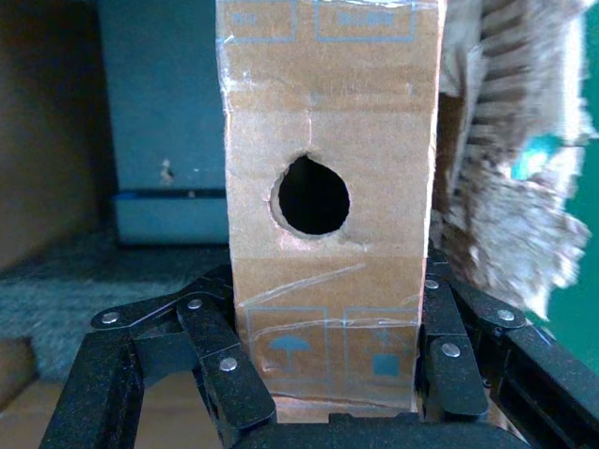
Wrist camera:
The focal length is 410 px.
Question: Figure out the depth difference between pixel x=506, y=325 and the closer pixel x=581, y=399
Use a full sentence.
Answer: Measured from the camera, pixel x=506, y=325 sits behind pixel x=581, y=399 by 24 mm.

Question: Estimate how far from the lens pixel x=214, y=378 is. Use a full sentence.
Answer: Pixel x=214, y=378 has a depth from the camera of 85 mm.

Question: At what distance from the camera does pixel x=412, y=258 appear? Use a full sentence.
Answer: Pixel x=412, y=258 lies at roughly 98 mm from the camera.

